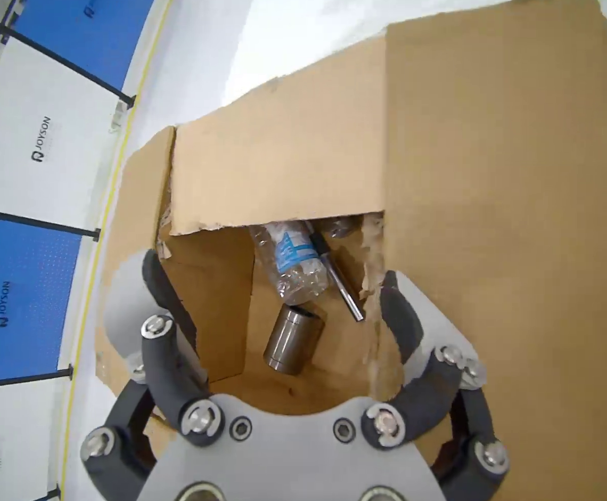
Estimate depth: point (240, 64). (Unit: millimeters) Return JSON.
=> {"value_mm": 502}
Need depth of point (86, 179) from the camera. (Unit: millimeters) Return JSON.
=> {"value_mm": 2150}
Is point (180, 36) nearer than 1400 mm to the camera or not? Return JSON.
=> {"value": false}
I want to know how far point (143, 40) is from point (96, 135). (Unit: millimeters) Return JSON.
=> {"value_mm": 1198}
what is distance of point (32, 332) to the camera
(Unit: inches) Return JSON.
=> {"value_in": 74.0}
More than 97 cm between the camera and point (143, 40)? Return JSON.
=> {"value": true}
